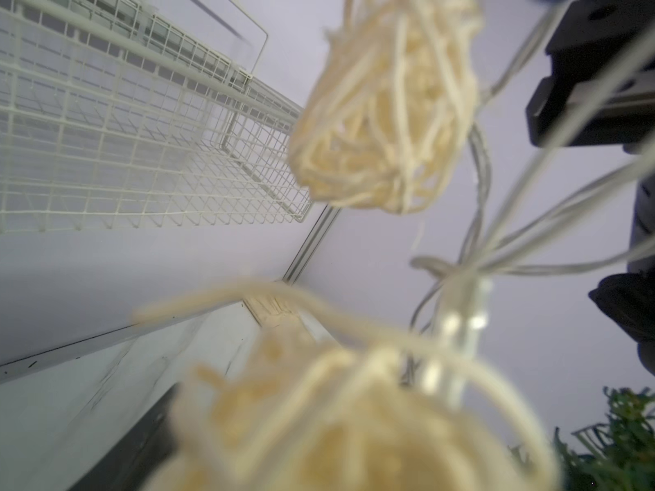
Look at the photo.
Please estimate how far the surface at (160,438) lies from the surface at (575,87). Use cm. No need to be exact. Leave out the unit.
16
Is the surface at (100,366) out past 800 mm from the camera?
no
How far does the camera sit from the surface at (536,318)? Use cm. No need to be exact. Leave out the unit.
59
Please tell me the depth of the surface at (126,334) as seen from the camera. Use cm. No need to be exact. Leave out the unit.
41
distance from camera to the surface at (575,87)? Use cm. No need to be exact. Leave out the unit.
10
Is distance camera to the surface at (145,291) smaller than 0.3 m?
no
